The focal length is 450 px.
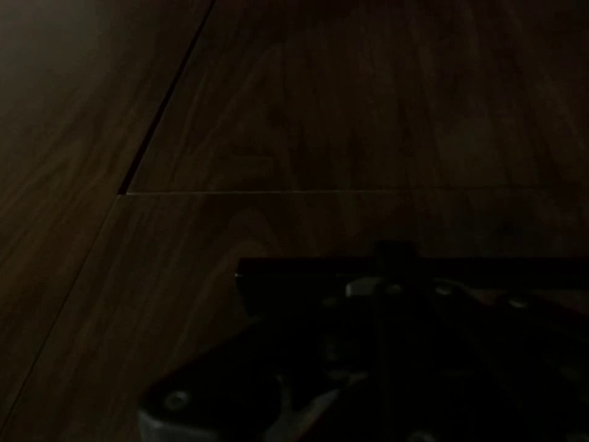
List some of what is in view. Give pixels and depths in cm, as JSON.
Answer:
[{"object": "dark bar handle", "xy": [558, 270], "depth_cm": 17.7}]

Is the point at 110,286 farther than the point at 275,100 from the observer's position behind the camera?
No

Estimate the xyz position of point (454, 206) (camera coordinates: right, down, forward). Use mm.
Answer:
(88, -8, 244)

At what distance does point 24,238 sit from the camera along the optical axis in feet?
0.88

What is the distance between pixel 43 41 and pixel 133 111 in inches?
7.18

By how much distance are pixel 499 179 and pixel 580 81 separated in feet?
0.41

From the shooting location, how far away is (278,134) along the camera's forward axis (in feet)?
1.01

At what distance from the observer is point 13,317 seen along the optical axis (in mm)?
231

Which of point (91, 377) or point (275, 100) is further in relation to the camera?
point (275, 100)

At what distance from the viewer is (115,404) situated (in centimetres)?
19.4

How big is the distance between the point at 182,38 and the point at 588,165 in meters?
0.34

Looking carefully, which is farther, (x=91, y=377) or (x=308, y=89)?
(x=308, y=89)

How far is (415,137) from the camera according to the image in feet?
0.95

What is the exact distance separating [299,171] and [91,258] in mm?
129

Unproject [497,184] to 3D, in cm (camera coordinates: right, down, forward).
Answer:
(11.6, -2.1, 25.2)

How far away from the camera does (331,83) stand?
0.34 metres

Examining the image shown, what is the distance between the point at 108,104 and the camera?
0.36 m

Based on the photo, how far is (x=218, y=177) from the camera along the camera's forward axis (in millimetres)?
284
